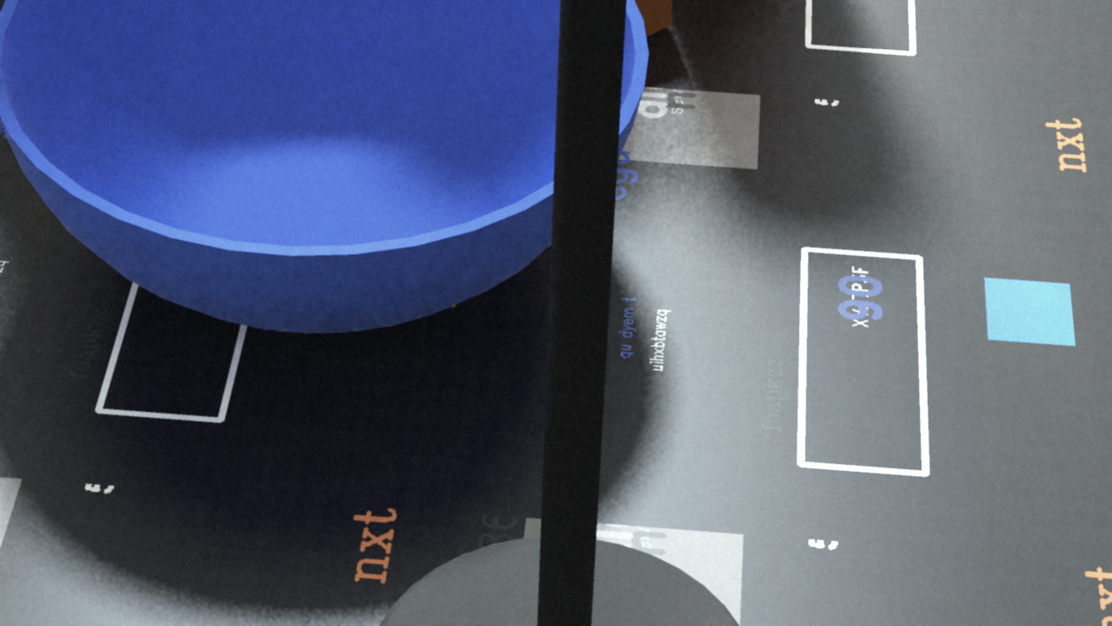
Camera-to-bowl at column 297, row 146 range, in meters? Just the number. Answer: 0.683
Camera-to-point at column 592, row 490 range, in meters? Just the number. Answer: 0.514
Camera-to-point at column 801, row 385 range, in meters? Just the number. Answer: 0.630
Camera-to-point at column 1020, row 597 range, in meters? Just the number. Answer: 0.583
Camera-to-point at column 607, row 476 range, in meters? Just the number. Answer: 0.606
Camera-to-point at column 288, row 375 range, in meters? Just the number. Answer: 0.628
